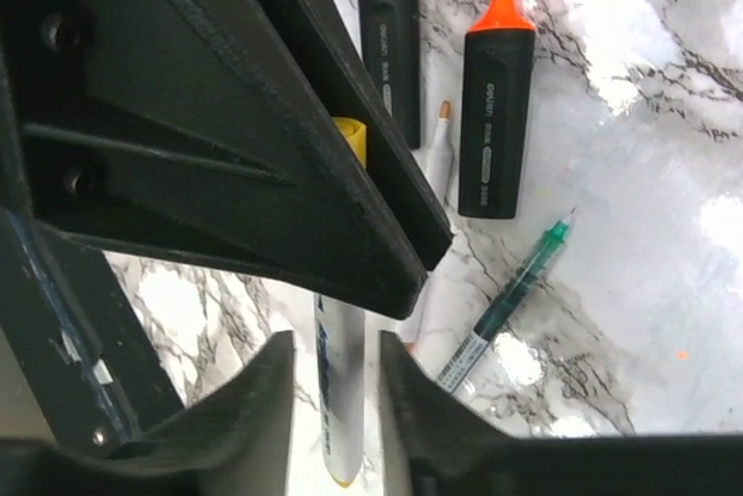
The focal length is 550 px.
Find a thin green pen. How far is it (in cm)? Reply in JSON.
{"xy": [511, 301], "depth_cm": 22.6}
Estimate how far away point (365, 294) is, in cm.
11.3
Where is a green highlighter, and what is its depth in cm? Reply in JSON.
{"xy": [388, 18], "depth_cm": 23.0}
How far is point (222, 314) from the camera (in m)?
0.31
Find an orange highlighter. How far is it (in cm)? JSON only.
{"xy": [495, 100], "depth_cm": 21.4}
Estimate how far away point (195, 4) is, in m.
0.08
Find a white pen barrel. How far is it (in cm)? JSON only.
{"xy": [337, 418], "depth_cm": 13.5}
